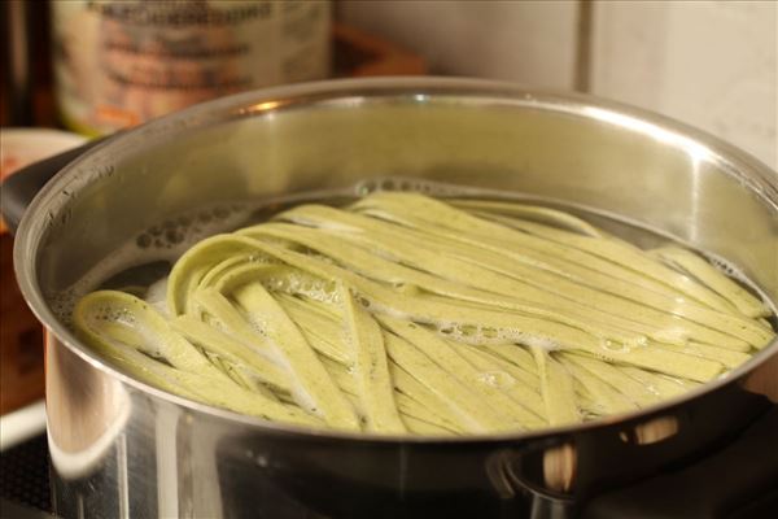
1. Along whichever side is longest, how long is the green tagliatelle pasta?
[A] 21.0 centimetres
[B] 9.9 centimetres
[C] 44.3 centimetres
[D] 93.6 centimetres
[A] 21.0 centimetres
